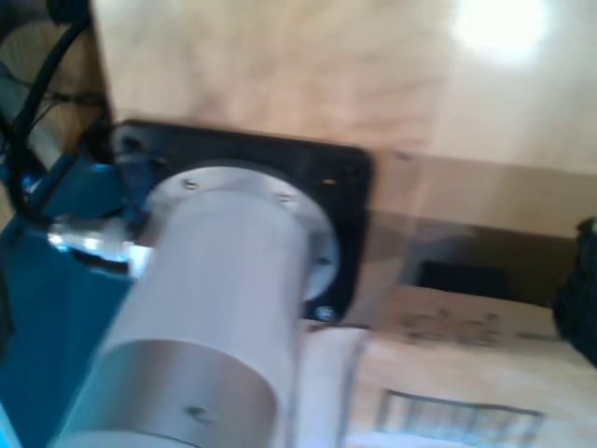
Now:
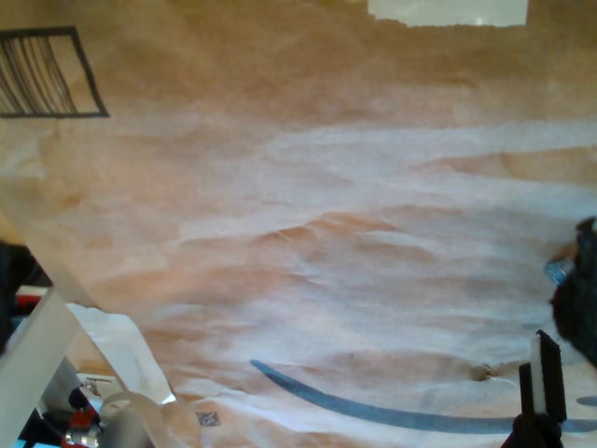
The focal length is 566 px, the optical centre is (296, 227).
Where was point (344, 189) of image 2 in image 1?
out of view
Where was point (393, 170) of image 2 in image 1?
out of view
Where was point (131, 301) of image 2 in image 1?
out of view
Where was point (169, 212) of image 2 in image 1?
out of view
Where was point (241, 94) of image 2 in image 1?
out of view
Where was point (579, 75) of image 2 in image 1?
out of view
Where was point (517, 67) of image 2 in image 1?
out of view
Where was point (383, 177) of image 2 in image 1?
out of view
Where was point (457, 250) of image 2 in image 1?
out of view
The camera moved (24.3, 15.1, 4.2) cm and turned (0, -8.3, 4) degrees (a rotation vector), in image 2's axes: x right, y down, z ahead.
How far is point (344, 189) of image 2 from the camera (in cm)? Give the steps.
Match in image 1: out of view, so can't triangulate
Depth: about 25.8 cm
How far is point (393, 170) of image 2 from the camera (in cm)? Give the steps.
Match in image 1: out of view, so can't triangulate
Depth: about 24.2 cm
